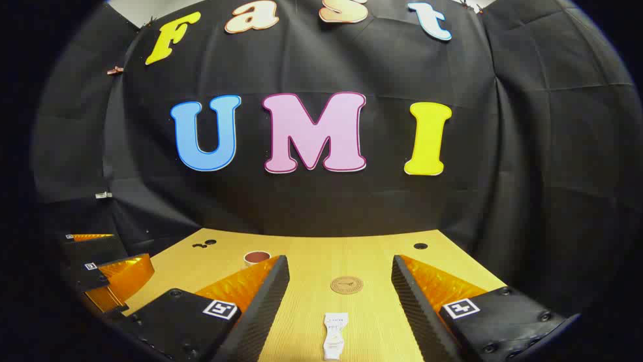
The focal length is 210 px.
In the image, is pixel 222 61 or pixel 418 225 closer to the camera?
pixel 222 61

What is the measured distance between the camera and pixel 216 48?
601 mm

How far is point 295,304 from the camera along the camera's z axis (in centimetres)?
43.1

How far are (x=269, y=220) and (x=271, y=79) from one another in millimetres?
616

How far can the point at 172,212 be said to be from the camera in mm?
812

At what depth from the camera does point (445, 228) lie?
79.3 cm

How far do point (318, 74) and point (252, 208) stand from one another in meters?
0.631

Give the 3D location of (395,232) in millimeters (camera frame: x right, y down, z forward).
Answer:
(304, 247, 816)

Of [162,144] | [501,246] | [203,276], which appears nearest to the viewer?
[203,276]

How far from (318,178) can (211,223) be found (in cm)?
55.5

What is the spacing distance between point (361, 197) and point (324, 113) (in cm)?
37.3

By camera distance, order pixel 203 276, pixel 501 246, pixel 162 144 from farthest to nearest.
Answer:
pixel 162 144 → pixel 501 246 → pixel 203 276

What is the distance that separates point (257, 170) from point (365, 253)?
1.686ft

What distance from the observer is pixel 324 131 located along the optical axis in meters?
0.698

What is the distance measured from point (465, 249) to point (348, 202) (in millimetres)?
622

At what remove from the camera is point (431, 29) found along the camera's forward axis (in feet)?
1.869

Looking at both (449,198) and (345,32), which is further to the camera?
(449,198)

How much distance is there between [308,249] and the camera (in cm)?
75.1

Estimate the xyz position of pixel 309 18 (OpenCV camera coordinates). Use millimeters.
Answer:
(-61, -709, 582)

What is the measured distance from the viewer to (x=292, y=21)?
577 millimetres

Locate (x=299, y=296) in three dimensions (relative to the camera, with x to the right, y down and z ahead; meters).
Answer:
(-0.059, 0.341, 0.466)

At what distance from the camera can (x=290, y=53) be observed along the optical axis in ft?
2.038

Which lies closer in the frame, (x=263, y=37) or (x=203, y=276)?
(x=203, y=276)
